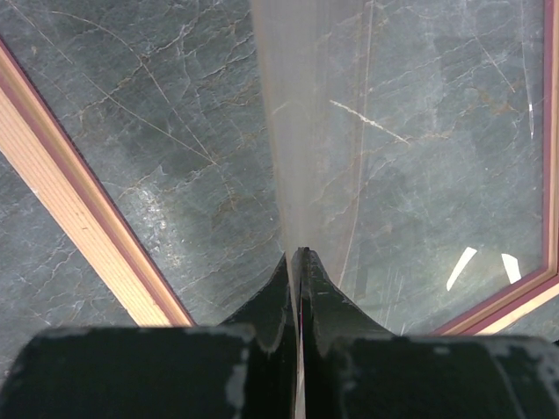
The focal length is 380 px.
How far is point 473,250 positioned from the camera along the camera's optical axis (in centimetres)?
30.9

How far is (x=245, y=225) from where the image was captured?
23.7 centimetres

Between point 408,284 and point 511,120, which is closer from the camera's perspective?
point 511,120

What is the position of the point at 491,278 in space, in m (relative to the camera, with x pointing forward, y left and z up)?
(0.332, -0.193, -0.063)

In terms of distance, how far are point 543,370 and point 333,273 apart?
246 millimetres

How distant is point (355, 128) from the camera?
233 mm

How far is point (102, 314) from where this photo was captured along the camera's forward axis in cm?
23.2

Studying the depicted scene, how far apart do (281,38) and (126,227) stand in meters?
0.133

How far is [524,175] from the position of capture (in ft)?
0.959

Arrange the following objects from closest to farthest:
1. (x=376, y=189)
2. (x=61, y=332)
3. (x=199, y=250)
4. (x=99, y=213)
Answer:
(x=61, y=332)
(x=99, y=213)
(x=199, y=250)
(x=376, y=189)

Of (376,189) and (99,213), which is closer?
(99,213)

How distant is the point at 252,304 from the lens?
0.092 metres

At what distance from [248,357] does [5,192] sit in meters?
0.204

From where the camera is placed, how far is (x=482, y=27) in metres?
0.231

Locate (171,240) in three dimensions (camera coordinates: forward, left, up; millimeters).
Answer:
(227, 62, -18)

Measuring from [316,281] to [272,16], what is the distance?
0.487ft

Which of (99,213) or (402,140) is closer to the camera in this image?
(99,213)

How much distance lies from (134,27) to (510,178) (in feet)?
0.918

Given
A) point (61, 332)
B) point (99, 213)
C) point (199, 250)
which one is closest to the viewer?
point (61, 332)

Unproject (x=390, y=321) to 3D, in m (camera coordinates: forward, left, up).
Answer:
(0.313, -0.093, -0.094)

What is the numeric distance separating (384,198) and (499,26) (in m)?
0.132

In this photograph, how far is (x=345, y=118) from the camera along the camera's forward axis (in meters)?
0.228

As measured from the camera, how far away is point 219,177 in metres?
0.220
